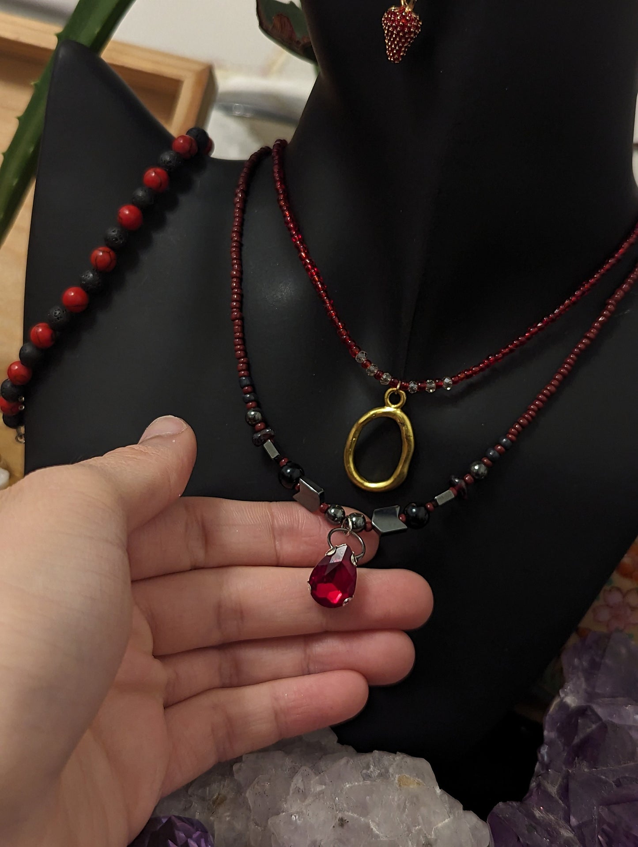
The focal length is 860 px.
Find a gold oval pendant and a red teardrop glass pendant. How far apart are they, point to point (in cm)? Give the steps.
Gold oval pendant: at (404, 444), depth ≈ 21.5 cm
Red teardrop glass pendant: at (334, 577), depth ≈ 20.6 cm
Offset across the image ≈ 3.6 cm
Depth offset = 21.5 - 20.6 = 0.9 cm
Total distance = √(offset across the image² + depth offset²) = √(3.6² + 0.9²) = 3.7 cm
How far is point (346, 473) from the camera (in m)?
0.220
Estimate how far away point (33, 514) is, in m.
0.170
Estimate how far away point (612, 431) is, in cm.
21.4
